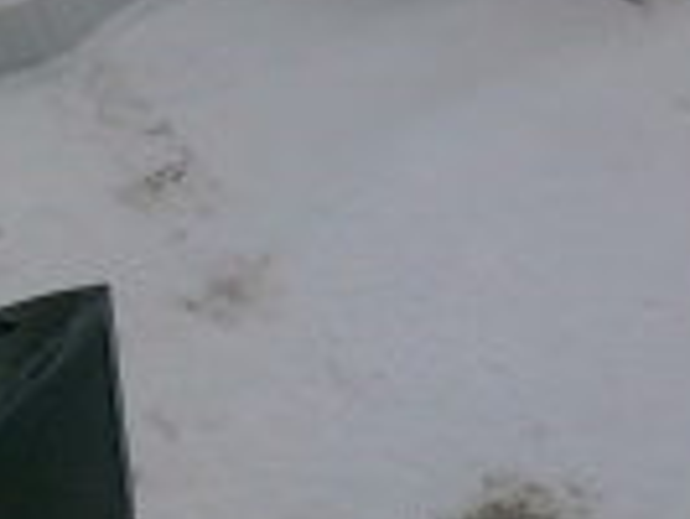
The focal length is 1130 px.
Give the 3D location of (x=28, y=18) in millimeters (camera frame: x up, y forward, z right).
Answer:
(55, 273, -72)

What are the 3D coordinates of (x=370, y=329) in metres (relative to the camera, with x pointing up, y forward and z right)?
(-0.013, 0.200, 0.005)

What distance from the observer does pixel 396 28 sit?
0.886 ft

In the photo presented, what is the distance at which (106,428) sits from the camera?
104 millimetres

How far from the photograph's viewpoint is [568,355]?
0.620 ft

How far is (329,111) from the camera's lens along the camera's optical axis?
0.816 ft

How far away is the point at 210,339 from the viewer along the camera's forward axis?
7.97 inches

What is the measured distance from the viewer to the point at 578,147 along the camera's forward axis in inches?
9.05

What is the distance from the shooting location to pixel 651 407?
0.18m

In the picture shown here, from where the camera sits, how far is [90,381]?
10.1 cm

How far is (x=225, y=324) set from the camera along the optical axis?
20.5cm

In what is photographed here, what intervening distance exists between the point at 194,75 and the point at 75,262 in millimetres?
62

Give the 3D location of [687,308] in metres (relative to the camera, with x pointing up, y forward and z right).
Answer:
(-0.009, 0.193, 0.060)

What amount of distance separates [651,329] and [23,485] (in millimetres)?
130

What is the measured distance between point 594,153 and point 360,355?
69mm

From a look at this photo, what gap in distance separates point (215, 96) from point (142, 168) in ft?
0.09
